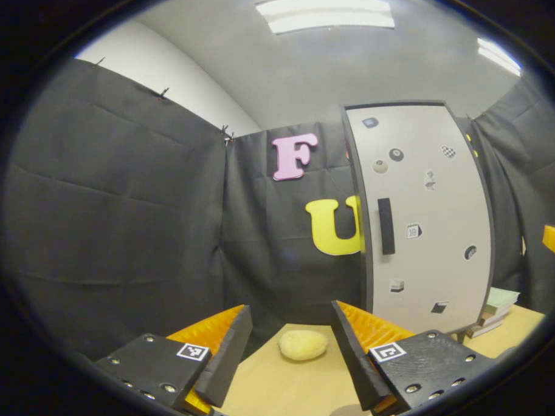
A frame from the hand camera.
Operator: Relative to the camera, is pixel (371,217) farther off than pixel (354,86)? (yes/no)
Robot: No
Operator: Can you tell if pixel (321,142) is closer to the camera than pixel (448,141)? (yes/no)
Robot: No
Operator: I'd like the distance from the camera to pixel (213,226). Give it in cm.
Robot: 110.9
Operator: Is it pixel (352,127) or pixel (311,62) that's farther from the camera?
Robot: pixel (311,62)
Operator: Any idea how far pixel (321,142) is from pixel (311,62)? Give it in cm.
Robot: 165.4
